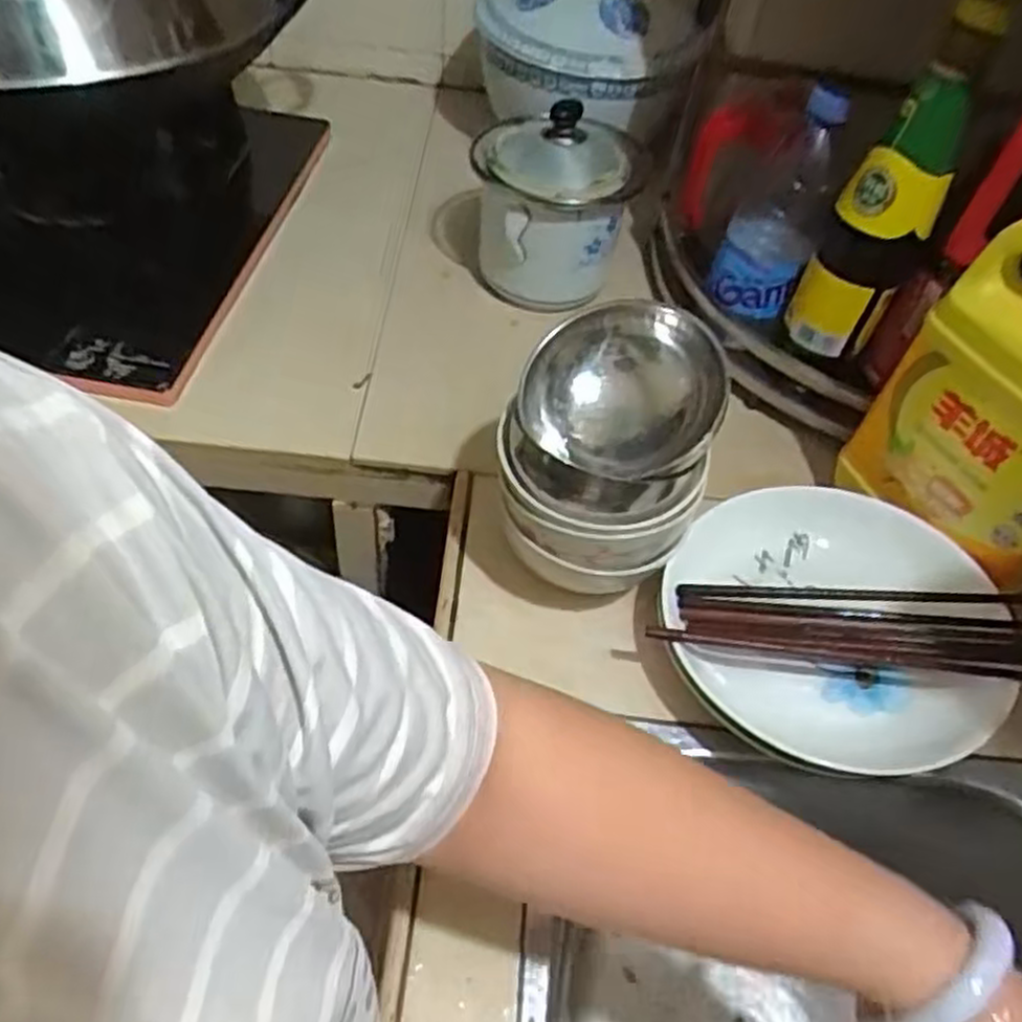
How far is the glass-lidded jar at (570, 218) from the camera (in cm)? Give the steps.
Edges: (559, 100), (558, 310)
Real size ≈ 17.9 cm
Apparent size = √((559 − 558)² + (310 − 100)²) = 210 px
Focal length ≈ 820 px
Depth = focal length × real size ÷ apparent size = 820 × 17.9 ÷ 210 = 69.9 cm
